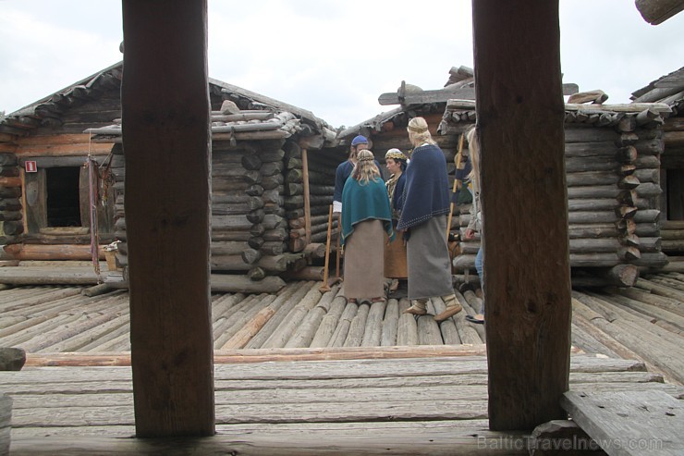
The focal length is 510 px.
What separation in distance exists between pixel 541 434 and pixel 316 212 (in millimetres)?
9842

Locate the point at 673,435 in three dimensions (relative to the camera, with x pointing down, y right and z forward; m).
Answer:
(0.63, 1.01, 1.55)

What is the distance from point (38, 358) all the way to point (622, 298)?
7.73 m

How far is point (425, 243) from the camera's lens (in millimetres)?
5965

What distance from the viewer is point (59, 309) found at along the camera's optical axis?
7.77 meters

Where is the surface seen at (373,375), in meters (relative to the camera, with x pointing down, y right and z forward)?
(0.88, 0.19, 3.07)

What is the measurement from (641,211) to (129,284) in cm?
885

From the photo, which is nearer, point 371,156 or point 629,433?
point 629,433

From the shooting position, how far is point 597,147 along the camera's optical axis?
8.27 metres

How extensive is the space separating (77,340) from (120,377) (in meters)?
2.95

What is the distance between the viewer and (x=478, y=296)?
25.0 ft

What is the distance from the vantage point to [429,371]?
3.12 m

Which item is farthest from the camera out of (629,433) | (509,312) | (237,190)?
(237,190)

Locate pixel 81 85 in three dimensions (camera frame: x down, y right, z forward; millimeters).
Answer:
(-2968, -5425, 10625)

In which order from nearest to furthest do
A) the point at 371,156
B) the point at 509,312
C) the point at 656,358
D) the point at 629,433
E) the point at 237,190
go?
the point at 629,433 < the point at 509,312 < the point at 656,358 < the point at 371,156 < the point at 237,190

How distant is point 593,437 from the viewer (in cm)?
165

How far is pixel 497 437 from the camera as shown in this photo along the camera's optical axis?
1.92 metres

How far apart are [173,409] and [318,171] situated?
10171mm

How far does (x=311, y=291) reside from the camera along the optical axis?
8430 mm

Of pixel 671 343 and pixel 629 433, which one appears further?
pixel 671 343

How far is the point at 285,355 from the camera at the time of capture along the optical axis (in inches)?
167

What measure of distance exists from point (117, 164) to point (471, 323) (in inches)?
259
